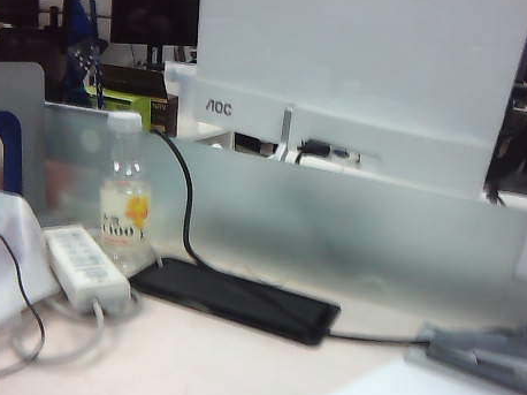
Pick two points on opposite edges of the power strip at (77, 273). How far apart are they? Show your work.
Physical span ≈ 6.0 cm
Endpoints: (60, 283), (107, 258)
Apparent span = √((107 - 60)² + (283 - 258)²) = 53 px
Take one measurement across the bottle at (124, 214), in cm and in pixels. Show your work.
Physical span ≈ 20.5 cm
Endpoints: (121, 111), (127, 274)
Apparent span = √((127 - 121)² + (274 - 111)²) = 163 px
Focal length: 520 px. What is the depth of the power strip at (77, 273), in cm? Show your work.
Depth = focal length × physical span / apparent span = 520 × 6.0 / 53 = 58.9 cm
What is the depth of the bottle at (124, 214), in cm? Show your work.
Depth = focal length × physical span / apparent span = 520 × 20.5 / 163 = 65.4 cm
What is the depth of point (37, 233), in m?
0.621
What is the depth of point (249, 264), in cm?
74.5
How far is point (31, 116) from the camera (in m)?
0.760
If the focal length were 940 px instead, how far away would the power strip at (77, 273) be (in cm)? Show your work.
Depth = focal length × physical span / apparent span = 940 × 6.0 / 53 = 106.4 cm
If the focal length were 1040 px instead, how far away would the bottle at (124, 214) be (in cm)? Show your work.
Depth = focal length × physical span / apparent span = 1040 × 20.5 / 163 = 130.8 cm
